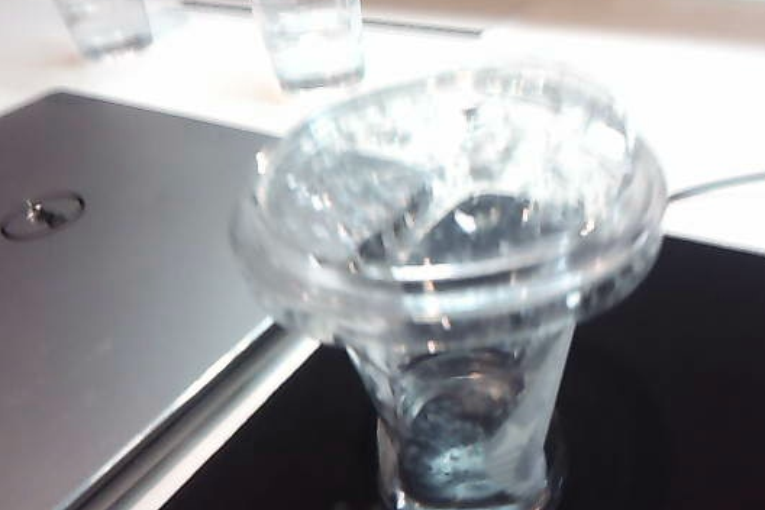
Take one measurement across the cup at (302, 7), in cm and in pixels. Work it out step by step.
Physical size ≈ 7.1 cm
Endpoints: (253, 12), (360, 2)
Size in pixels = √((360 − 253)² + (12 − 2)²) = 107 px
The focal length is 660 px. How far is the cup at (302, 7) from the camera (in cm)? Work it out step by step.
Distance from the camera = focal length × physical size / size in pixels = 660 × 7.1 / 107 = 43.8 cm
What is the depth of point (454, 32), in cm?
54.4
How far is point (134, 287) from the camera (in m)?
0.279
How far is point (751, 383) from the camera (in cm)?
22.1
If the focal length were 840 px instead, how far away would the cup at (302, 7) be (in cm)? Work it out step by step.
Distance from the camera = focal length × physical size / size in pixels = 840 × 7.1 / 107 = 55.7 cm
